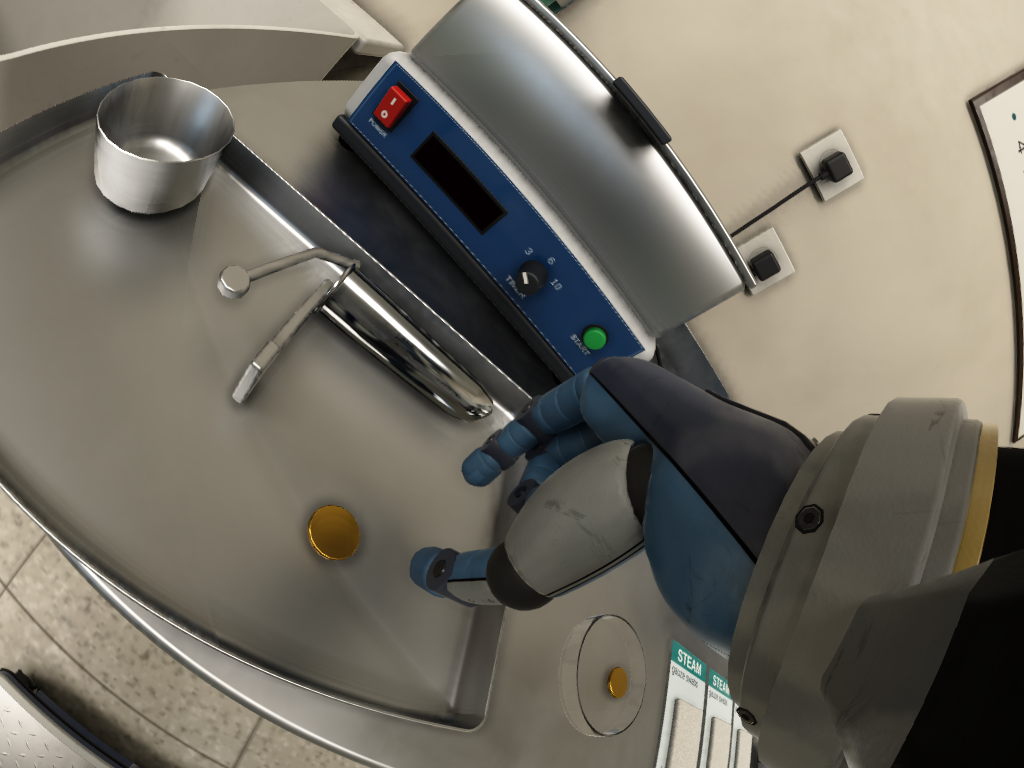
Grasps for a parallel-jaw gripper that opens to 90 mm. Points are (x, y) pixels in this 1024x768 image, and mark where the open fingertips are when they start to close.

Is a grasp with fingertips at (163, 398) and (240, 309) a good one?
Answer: No

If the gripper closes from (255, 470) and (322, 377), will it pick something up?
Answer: No

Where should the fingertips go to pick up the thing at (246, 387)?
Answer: [[221, 369], [268, 407]]

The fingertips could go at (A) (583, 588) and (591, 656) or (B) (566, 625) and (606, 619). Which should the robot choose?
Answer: A

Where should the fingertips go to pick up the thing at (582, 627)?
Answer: [[547, 678], [581, 684]]

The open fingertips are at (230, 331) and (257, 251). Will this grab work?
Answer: No

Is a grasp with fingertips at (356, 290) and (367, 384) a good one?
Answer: Yes

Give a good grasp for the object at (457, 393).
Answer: [[334, 270], [340, 371]]

